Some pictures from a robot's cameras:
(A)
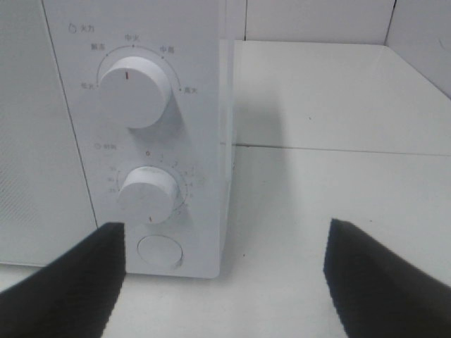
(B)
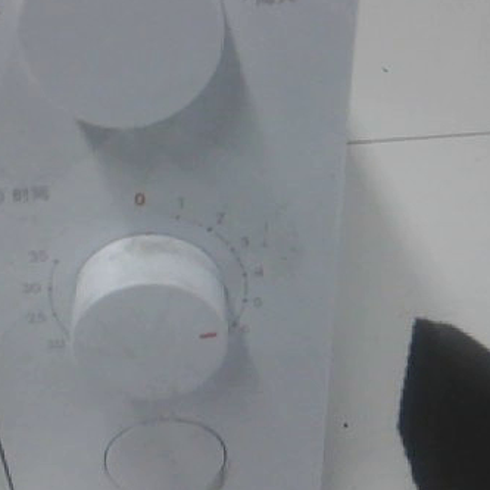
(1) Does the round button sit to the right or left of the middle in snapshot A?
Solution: left
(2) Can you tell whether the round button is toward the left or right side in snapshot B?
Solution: left
